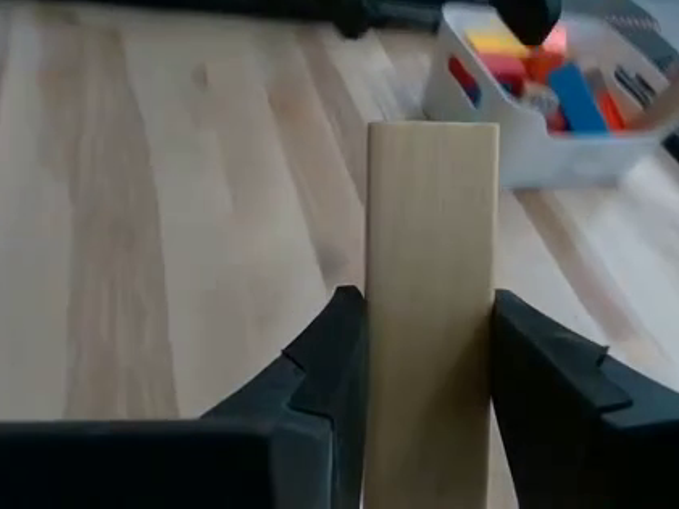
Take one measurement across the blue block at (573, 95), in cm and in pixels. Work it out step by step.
True size ~ 5.6 cm
Opposite edges: (561, 68), (590, 133)
Apparent size = sqrt((590 - 561)**2 + (133 - 68)**2) = 71 px
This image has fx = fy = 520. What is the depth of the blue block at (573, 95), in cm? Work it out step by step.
Distance from the camera = focal length * true size / apparent size = 520 * 5.6 / 71 = 41.0 cm
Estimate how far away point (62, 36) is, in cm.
39.6
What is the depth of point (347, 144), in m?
0.403
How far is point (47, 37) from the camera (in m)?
0.390
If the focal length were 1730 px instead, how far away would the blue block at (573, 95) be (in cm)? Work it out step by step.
Distance from the camera = focal length * true size / apparent size = 1730 * 5.6 / 71 = 136.5 cm
